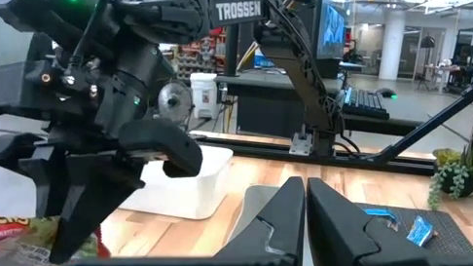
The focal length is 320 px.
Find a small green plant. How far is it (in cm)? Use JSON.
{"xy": [471, 163], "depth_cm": 78.7}
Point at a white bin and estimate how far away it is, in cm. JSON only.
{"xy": [183, 197], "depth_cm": 61.7}
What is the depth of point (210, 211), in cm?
64.9
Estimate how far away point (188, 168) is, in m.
0.259
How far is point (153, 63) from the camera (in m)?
0.295
